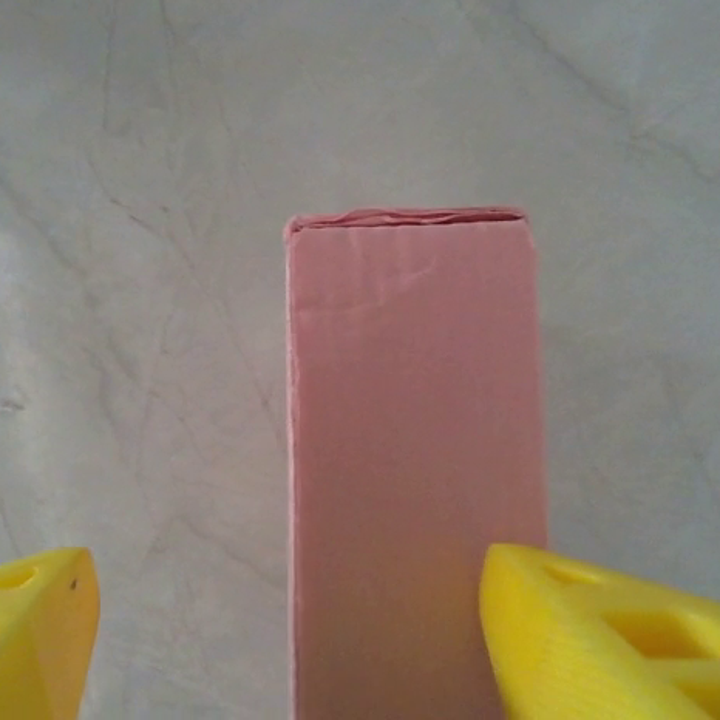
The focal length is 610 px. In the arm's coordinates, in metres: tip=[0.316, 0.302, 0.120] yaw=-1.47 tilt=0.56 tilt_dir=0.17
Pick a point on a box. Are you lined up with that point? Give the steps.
Box: at (417, 442)
Spot straight below the gripper: (288, 576)
Offset right in the image ≈ 0.020 m
Offset up in the image ≈ 0.021 m
Image right, in the arm's axes = (cos(yaw), sin(yaw)) = (cos(-1.47), sin(-1.47)) = (0.101, -0.995)
Image up, in the arm's axes = (-sin(yaw), cos(yaw)) = (0.995, 0.101)
Move = offset right · image right + offset up · image up = 0.020 · (0.101, -0.995) + 0.021 · (0.995, 0.101) = (0.023, -0.018) m
Goal = tip + move = (0.316, 0.302) + (0.023, -0.018) = (0.339, 0.284) m
Distance to move = √(0.023² + (-0.018)²) = 0.029 m
Lined up (within 0.02 m)? 0.029 ≥ 0.02, so no
